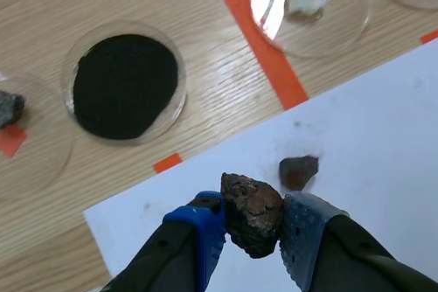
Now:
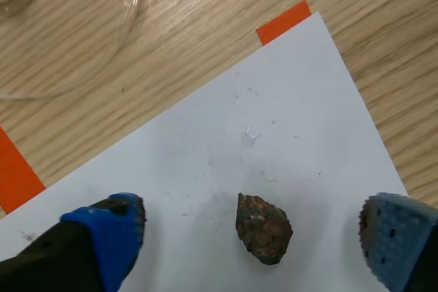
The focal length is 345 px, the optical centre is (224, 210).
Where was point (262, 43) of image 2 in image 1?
[422, 43]
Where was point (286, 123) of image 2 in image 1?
[435, 79]
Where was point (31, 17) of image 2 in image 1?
[317, 24]
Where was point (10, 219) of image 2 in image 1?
[287, 114]
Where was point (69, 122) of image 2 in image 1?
[327, 69]
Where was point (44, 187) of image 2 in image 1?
[308, 98]
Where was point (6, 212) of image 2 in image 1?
[285, 109]
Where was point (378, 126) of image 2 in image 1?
out of view
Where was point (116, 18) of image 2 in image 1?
[356, 28]
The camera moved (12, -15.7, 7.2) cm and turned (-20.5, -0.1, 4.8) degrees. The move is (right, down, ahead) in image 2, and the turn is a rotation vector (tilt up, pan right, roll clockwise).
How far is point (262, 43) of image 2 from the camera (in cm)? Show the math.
Match in image 1: (422, 43)
Lens distortion: small
Without the rotation = (422, 43) rotated by (20.5, 0.1, -4.8) degrees = (460, -176)
Parallax in y = -176 - 43 = -219 px
Pixels from centre = -176 - 210 = -386 px
Depth = (focal length * move down - pixels from centre * move ahead) / parallax = (345 * (-15.7) - (-386) * 7.2) / (-219) = (-5416.5 - (-2779.2)) / (-219) = -2637.3 / (-219) = 12.0 cm
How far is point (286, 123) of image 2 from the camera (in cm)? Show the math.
Match in image 1: (435, 79)
Lens distortion: small
Without the rotation = (435, 79) rotated by (20.5, 0.1, -4.8) degrees = (470, -118)
Parallax in y = -118 - 123 = -241 px
Pixels from centre = -118 - 210 = -328 px
Depth = (focal length * move down - pixels from centre * move ahead) / parallax = (345 * (-15.7) - (-328) * 7.2) / (-241) = (-5416.5 - (-2361.6)) / (-241) = -3054.9 / (-241) = 12.7 cm
